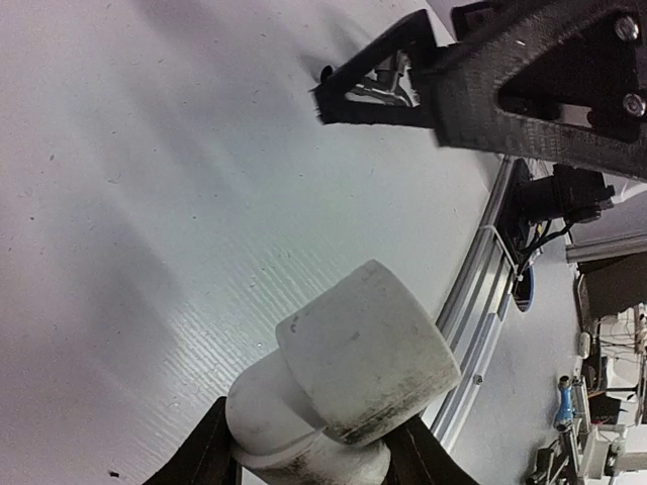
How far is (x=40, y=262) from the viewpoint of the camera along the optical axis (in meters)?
0.139

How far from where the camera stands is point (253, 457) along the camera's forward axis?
0.217 ft

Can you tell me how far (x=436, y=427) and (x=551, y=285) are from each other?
410 millimetres

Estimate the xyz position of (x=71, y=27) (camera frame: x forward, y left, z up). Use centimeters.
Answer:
(15.8, 16.0, 13.7)

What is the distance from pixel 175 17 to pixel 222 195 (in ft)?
0.470

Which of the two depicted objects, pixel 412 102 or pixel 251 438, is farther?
pixel 412 102

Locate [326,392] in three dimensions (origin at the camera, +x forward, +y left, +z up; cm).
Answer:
(6.6, -0.2, -3.2)

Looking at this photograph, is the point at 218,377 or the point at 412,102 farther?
the point at 412,102

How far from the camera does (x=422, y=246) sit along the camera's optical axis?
0.316m

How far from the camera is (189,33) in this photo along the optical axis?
21.0cm

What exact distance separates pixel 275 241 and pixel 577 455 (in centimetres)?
86.0

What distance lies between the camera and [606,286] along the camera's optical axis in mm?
1017

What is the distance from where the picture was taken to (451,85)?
64 millimetres

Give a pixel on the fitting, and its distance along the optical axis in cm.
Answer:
(349, 390), 6.5 cm

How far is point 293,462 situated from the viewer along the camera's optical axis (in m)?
0.063

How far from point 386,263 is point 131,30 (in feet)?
0.871

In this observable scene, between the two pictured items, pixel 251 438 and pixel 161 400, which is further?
pixel 161 400

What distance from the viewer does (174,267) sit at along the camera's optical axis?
0.183m
